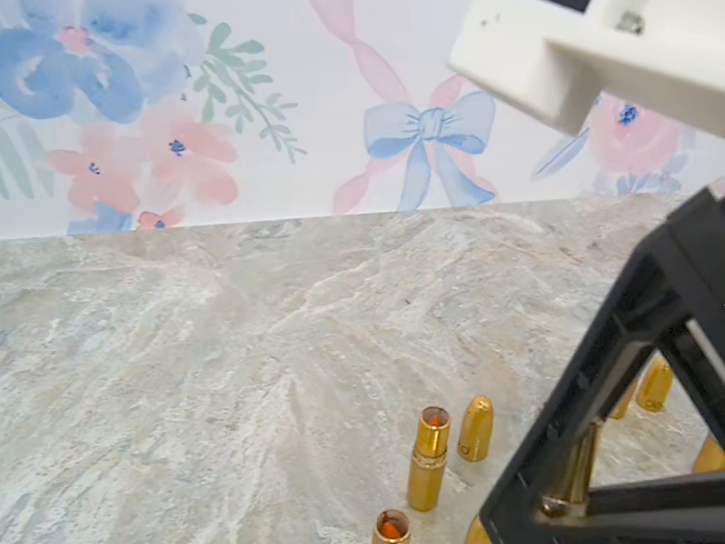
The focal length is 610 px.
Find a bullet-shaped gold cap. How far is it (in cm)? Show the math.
Pixel: (478, 417)
Edges: (471, 461), (482, 396)
Apparent span = √((482 - 471)² + (461 - 396)²) = 66 px
Physical span ≈ 4.1 cm
Depth = focal length × physical span / apparent span = 610 × 4.1 / 66 = 37.9 cm
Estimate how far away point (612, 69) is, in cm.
13.1
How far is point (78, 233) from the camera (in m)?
0.533
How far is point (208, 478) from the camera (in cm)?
33.9
